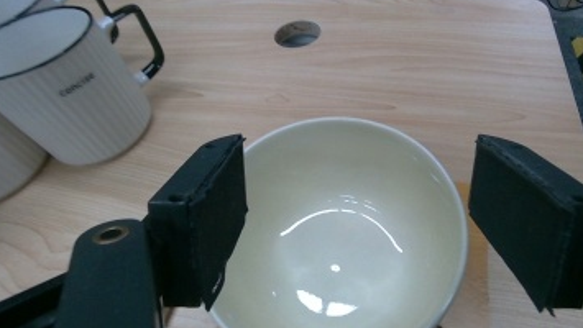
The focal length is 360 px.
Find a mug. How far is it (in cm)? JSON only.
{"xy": [61, 86], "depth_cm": 23.2}
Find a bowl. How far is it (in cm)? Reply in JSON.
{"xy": [348, 259], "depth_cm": 20.6}
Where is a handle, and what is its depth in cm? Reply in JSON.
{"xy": [132, 9], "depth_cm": 28.8}
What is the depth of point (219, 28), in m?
0.40
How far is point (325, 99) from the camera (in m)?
0.31
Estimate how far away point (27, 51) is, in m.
0.27
